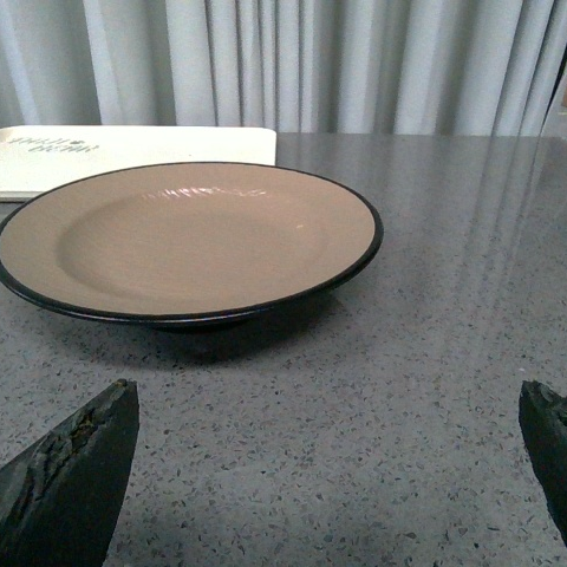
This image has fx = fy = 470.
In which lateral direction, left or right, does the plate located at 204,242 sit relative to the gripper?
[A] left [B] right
[A]

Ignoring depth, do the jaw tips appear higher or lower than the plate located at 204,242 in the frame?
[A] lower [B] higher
[A]

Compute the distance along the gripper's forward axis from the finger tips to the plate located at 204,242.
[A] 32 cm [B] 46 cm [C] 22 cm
[C]

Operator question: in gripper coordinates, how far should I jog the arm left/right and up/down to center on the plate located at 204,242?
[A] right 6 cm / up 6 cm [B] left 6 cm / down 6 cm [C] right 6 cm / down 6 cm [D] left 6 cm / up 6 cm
[B]

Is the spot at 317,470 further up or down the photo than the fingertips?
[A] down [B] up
[A]

